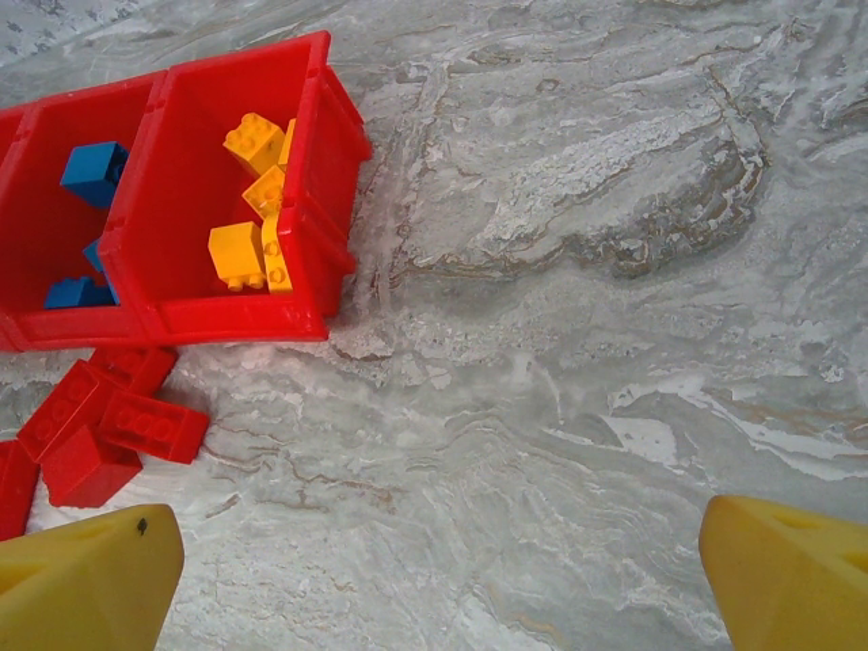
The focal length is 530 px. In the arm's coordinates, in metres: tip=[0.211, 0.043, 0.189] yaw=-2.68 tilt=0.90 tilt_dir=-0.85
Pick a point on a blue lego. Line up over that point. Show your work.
Blue lego: at (95, 166)
Spot straight below the gripper: (556, 546)
Offset right in the image ≈ -0.276 m
Offset up in the image ≈ 0.242 m
Image right, in the arm's axes = (cos(yaw), sin(yaw)) = (cos(-2.68), sin(-2.68)) = (-0.895, -0.445)
Image up, in the arm's axes = (-sin(yaw), cos(yaw)) = (0.445, -0.895)
Move = offset right × image right + offset up × image up = -0.276 × (-0.895, -0.445) + 0.242 × (0.445, -0.895) = (0.355, -0.094) m
New position = tip + move = (0.211, 0.043) + (0.355, -0.094) = (0.566, -0.051) m
Length of the move = √(0.355² + (-0.094)²) = 0.367 m
Lined up to begin with (within 0.02 m)? 0.367 ≥ 0.02, so no
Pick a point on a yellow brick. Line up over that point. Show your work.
Yellow brick: at (254, 143)
Spot straight below the gripper: (556, 546)
Offset right in the image ≈ -0.168 m
Offset up in the image ≈ 0.251 m
Image right, in the arm's axes = (cos(yaw), sin(yaw)) = (cos(-2.68), sin(-2.68)) = (-0.895, -0.445)
Image up, in the arm's axes = (-sin(yaw), cos(yaw)) = (0.445, -0.895)
Move = offset right × image right + offset up × image up = -0.168 × (-0.895, -0.445) + 0.251 × (0.445, -0.895) = (0.262, -0.150) m
New position = tip + move = (0.211, 0.043) + (0.262, -0.150) = (0.473, -0.107) m
Length of the move = √(0.262² + (-0.150)²) = 0.302 m
Lined up to begin with (within 0.02 m)? 0.302 ≥ 0.02, so no
